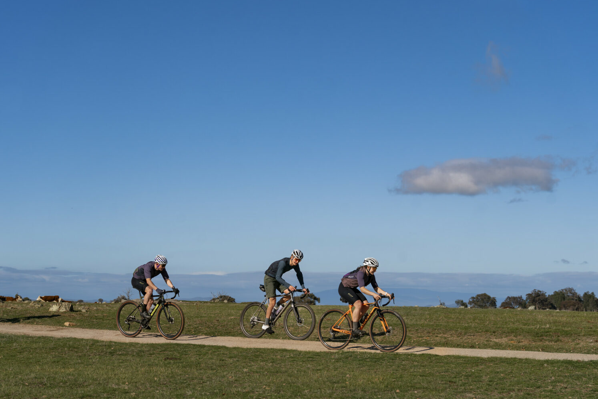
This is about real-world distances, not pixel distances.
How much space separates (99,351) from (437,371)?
25.1 ft

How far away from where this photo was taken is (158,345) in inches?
554

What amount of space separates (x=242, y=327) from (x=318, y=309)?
22.1 ft

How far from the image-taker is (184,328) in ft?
61.0

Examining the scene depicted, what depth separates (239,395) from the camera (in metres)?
8.66

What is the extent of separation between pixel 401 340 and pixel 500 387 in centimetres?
418

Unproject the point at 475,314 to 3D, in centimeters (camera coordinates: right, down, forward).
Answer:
(663, 432, 2138)

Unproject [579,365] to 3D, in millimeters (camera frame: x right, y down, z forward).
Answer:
(5417, 3205, 10969)

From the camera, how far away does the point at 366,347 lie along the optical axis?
45.5 feet

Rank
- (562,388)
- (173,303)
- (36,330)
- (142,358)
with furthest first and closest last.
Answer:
1. (36,330)
2. (173,303)
3. (142,358)
4. (562,388)

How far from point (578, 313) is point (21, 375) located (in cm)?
1933

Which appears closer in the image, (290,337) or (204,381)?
(204,381)

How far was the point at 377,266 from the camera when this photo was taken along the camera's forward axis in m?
13.3

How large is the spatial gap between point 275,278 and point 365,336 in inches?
115

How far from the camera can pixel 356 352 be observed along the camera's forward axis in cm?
1282

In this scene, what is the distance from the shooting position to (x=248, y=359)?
1188 centimetres

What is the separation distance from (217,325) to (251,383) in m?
9.37

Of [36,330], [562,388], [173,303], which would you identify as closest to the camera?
[562,388]

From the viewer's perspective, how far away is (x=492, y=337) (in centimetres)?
1591

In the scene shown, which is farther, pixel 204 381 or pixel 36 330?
pixel 36 330

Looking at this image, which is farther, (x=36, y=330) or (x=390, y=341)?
(x=36, y=330)

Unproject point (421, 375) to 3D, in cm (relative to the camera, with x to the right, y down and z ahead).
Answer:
(217, 313, 1009)

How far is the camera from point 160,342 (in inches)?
576
